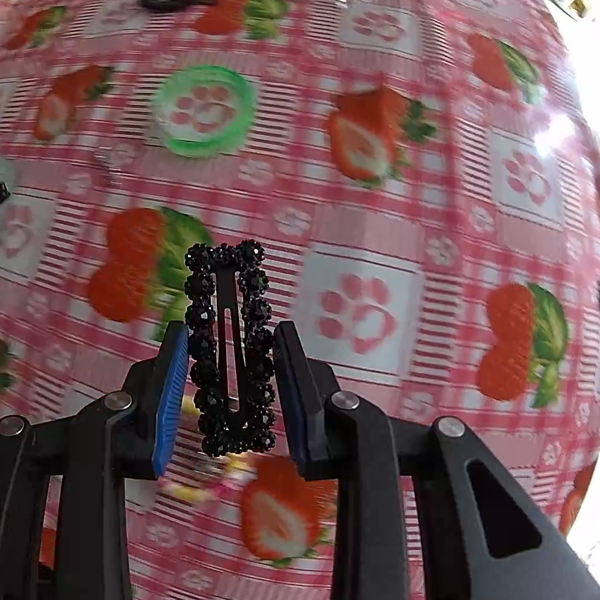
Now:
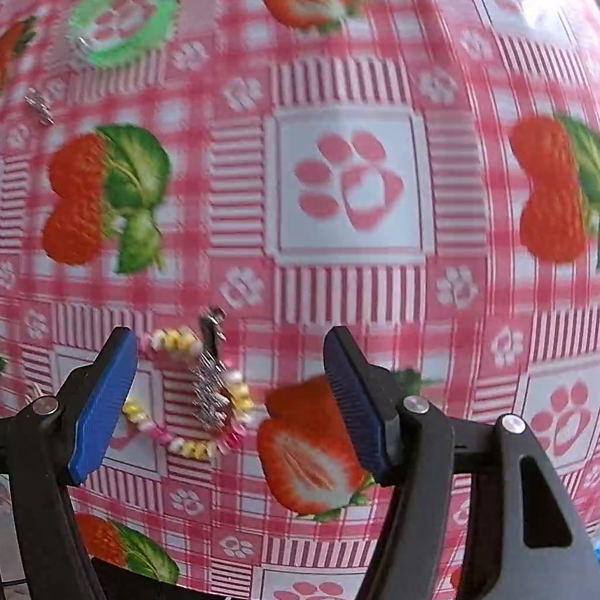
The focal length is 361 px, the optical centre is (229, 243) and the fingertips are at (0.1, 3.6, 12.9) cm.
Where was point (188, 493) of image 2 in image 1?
[166, 528]
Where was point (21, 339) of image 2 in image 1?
[39, 366]
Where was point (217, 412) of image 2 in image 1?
[213, 466]
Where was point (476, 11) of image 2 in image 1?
[489, 189]
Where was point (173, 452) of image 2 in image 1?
[163, 493]
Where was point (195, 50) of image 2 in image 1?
[260, 167]
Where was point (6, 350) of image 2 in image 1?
[18, 370]
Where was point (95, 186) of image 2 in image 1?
[147, 259]
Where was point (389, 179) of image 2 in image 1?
[388, 319]
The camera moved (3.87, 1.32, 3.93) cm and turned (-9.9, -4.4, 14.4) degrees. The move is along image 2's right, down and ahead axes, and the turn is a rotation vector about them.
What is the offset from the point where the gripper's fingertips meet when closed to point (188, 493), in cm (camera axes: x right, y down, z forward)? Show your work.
Same point in image 1: (166, 528)
Lens distortion: too large to triangulate
Depth by eye ≈ 16.1 cm
Right of the camera ≈ -2.2 cm
Down from the camera ≈ 13.6 cm
From the fingertips = (right, down, depth) − fingertips = (-2.2, 13.6, 16.1) − (0.1, 3.6, 12.9) = (-2.3, 10.0, 3.2) cm
Between the fingers? no
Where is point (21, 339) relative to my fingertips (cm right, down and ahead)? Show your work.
Same point in image 1: (39, 366)
Lens distortion: too large to triangulate
Depth by eye ≈ 19.8 cm
Right of the camera ≈ -13.3 cm
Down from the camera ≈ 6.2 cm
From the fingertips = (right, down, depth) − fingertips = (-13.3, 6.2, 19.8) − (0.1, 3.6, 12.9) = (-13.4, 2.6, 6.9) cm
Between the fingers? no
